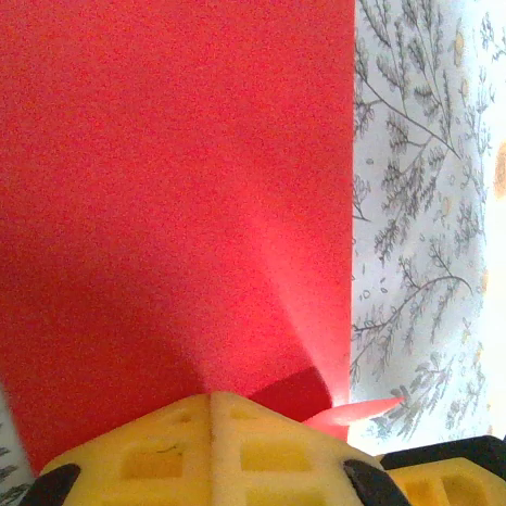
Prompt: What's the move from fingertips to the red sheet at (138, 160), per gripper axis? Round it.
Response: 1 cm left; 5 cm up; 1 cm forward

